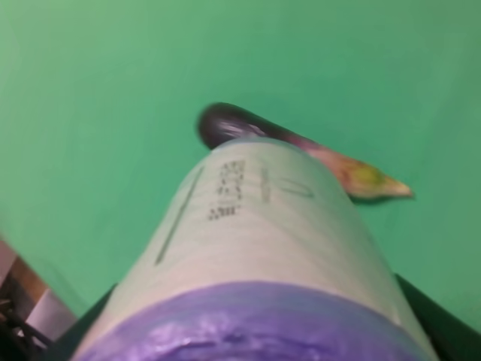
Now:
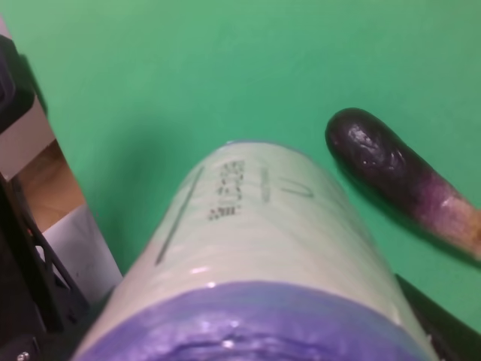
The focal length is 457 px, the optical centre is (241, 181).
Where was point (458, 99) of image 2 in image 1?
[300, 65]
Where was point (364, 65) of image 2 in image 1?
[217, 64]
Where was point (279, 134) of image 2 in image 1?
[170, 149]
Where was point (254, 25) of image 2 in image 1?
[119, 63]
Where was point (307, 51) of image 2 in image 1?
[169, 69]
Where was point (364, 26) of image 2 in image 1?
[207, 31]
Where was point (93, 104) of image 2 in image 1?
[10, 180]
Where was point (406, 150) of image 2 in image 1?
[263, 124]
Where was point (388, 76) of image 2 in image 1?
[240, 66]
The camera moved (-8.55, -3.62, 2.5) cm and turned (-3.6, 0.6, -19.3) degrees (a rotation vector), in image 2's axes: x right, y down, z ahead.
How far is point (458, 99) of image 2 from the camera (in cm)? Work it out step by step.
Match in image 1: (300, 65)
Lens distortion: small
With the camera's turn undone = (300, 65) rotated by (3.6, -0.6, 19.3) degrees = (337, 61)
Disparity in x = 337 − 458 = -121 px
Pixels from centre = 337 − 241 = 96 px
Depth = (focal length × move right − pixels from centre × move ahead) ÷ disparity = (457 × (-8.55) − 96 × 2.5) ÷ (-121) = (-3907.35 − 240) ÷ (-121) = -4147.35 ÷ (-121) = 34.3 cm
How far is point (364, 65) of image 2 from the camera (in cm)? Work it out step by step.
Match in image 1: (217, 64)
Lens distortion: small
With the camera's turn undone = (217, 64) rotated by (3.6, -0.6, 19.3) degrees = (257, 31)
Disparity in x = 257 − 364 = -107 px
Pixels from centre = 257 − 241 = 16 px
Depth = (focal length × move right − pixels from centre × move ahead) ÷ disparity = (457 × (-8.55) − 16 × 2.5) ÷ (-107) = (-3907.35 − 40) ÷ (-107) = -3947.35 ÷ (-107) = 36.9 cm
